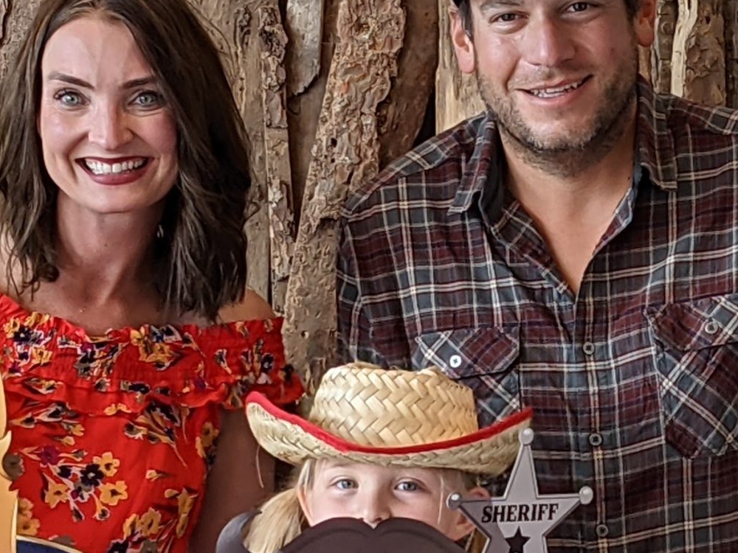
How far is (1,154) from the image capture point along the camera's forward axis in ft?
7.21

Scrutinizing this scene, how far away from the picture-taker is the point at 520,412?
2031mm

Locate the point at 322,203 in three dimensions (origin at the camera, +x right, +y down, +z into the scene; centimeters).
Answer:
(-10, -15, 313)

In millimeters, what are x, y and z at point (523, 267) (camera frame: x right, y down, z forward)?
(234, -14, 2344)

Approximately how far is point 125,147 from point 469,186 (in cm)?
57

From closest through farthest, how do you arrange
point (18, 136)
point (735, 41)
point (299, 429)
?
point (299, 429), point (18, 136), point (735, 41)

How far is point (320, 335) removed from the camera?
3.13m

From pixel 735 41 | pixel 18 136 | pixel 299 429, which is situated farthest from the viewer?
pixel 735 41

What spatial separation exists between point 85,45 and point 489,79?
2.00 ft

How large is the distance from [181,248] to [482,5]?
59 centimetres

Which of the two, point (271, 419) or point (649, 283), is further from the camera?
point (649, 283)

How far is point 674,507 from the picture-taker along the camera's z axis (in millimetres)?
2295

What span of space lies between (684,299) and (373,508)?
0.73 meters

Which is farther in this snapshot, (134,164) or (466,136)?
(466,136)

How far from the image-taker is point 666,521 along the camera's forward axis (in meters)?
2.29

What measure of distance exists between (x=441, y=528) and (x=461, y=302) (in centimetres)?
55

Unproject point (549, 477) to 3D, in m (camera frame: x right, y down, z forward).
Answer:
(0.27, 0.30, 2.28)

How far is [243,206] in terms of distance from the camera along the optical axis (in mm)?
2311

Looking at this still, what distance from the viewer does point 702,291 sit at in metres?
2.32

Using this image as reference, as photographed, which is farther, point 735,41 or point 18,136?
point 735,41

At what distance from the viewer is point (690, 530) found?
7.55 ft

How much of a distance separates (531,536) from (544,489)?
1.68ft

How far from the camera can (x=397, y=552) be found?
1.75 metres
